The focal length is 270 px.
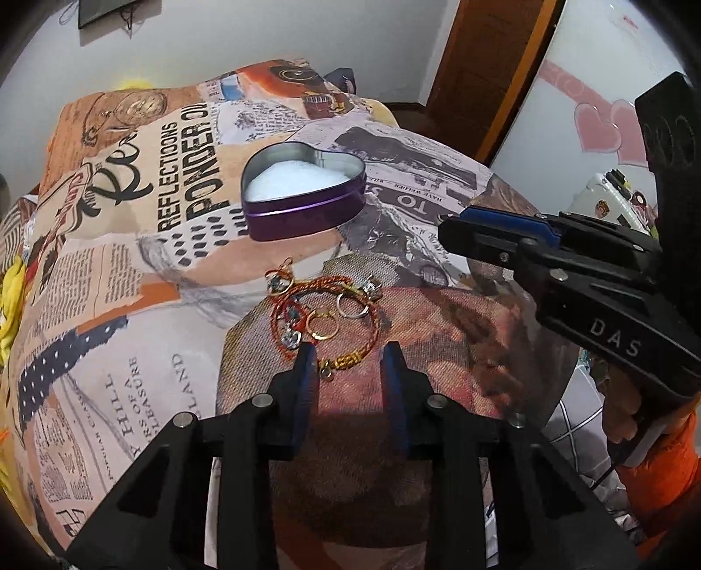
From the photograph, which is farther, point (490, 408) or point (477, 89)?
point (477, 89)

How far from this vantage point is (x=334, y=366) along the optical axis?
13.7 centimetres

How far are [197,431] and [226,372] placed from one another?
0.175ft

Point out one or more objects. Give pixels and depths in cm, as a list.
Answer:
- wooden door (486,70): 122.0 cm
- purple heart-shaped tin (302,193): 18.4 cm

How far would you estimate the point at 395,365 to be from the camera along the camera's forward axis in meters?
0.098

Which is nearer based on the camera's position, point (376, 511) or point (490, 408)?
point (376, 511)

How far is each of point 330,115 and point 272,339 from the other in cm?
39.5

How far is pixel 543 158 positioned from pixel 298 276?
1.189 metres

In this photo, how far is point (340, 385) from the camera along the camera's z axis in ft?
0.429

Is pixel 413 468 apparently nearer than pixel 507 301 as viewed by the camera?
Yes

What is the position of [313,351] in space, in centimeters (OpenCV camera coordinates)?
(-1.7, 3.0, 11.5)

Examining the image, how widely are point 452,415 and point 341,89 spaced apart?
1568mm

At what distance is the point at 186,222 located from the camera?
0.194 meters

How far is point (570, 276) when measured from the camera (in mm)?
67

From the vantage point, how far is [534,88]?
69.6cm

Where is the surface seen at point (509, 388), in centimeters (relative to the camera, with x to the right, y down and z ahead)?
(9.7, 6.5, 13.6)

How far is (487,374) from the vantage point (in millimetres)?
137

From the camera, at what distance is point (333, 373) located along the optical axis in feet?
0.442
